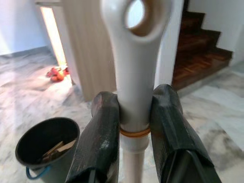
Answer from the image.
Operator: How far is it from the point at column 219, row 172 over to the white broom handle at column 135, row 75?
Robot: Roughly 40.5 inches
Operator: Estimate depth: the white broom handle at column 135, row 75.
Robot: Roughly 2.9 inches
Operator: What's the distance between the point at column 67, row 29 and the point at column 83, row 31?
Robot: Roughly 4.3 inches
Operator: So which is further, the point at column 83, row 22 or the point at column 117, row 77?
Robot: The point at column 83, row 22
